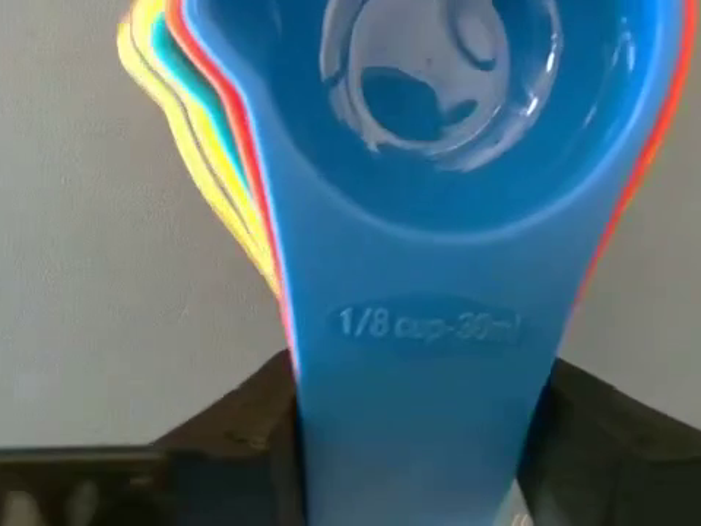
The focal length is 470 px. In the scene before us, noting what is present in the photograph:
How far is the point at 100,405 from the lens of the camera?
0.468 ft

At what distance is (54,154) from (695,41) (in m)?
0.170

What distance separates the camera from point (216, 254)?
0.132m

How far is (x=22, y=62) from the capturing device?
11.9 cm

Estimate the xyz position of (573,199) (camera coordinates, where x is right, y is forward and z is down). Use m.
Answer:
(0.030, 0.062, -0.009)

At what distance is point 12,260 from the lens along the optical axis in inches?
5.18

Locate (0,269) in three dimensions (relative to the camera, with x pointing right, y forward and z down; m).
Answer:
(-0.096, 0.132, 0.002)

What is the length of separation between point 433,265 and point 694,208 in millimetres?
111

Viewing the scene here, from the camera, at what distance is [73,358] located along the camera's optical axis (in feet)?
0.455

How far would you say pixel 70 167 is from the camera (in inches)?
4.95

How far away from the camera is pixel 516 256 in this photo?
0.064 m

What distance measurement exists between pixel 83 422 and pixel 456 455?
11.8 cm

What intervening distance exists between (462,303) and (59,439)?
0.455 feet

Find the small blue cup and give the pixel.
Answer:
[440, 88]

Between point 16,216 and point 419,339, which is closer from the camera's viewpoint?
point 419,339

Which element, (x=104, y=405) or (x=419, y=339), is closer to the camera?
(x=419, y=339)

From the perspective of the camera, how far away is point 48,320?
13.6cm

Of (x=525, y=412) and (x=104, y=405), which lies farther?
(x=104, y=405)
